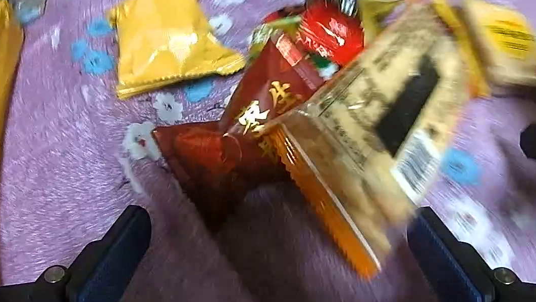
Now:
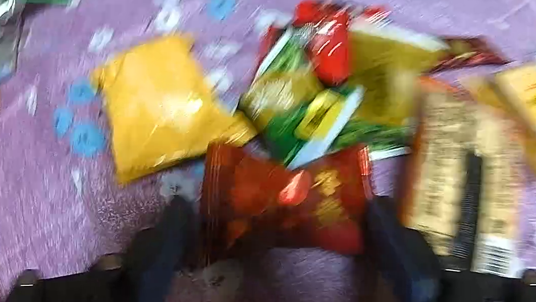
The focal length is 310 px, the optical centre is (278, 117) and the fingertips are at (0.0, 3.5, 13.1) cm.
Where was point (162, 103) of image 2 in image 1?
[165, 35]
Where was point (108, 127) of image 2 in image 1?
[117, 53]
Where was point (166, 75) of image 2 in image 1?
[172, 13]
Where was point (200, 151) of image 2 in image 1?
[194, 74]
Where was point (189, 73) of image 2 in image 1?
[193, 13]
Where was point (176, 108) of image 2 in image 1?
[176, 38]
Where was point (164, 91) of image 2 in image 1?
[168, 26]
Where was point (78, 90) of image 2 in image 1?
[96, 25]
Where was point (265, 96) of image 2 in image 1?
[259, 36]
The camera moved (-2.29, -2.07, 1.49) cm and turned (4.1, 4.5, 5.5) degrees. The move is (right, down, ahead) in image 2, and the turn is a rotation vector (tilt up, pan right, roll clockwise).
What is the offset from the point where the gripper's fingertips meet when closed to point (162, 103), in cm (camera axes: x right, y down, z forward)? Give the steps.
Same point in image 1: (165, 35)
Lens distortion: too large to triangulate
Depth by eye ≈ 13.6 cm
Right of the camera ≈ -5.3 cm
Down from the camera ≈ -0.7 cm
Offset = (right, down, depth) - fingertips = (-5.3, -0.7, 13.6) - (0.0, 3.5, 13.1) = (-5.3, -4.2, 0.5) cm
Would the fingertips close on that exact spot? no
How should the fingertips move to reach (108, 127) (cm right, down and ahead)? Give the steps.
Same point in image 1: (117, 53)
Lens distortion: too large to triangulate
Depth by eye ≈ 14.3 cm
Right of the camera ≈ -8.8 cm
Down from the camera ≈ 0.5 cm
Offset = (right, down, depth) - fingertips = (-8.8, 0.5, 14.3) - (0.0, 3.5, 13.1) = (-8.8, -3.0, 1.2) cm
Would the fingertips close on that exact spot? no
